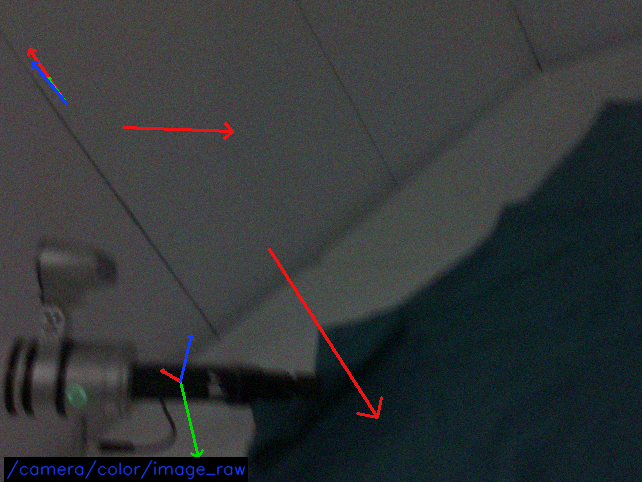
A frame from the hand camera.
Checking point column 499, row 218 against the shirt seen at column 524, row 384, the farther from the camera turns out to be point column 499, row 218.
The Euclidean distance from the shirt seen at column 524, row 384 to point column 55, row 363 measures 12.7 inches.
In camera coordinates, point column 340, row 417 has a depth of 19.0 inches.
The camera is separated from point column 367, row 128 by 39.9 inches.
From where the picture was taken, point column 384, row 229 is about 33.9 inches away.
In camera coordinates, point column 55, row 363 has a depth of 17.3 inches.
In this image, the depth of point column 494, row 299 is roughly 20.5 inches.
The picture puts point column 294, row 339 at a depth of 27.3 inches.
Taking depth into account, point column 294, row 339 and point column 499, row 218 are 10.3 inches apart.
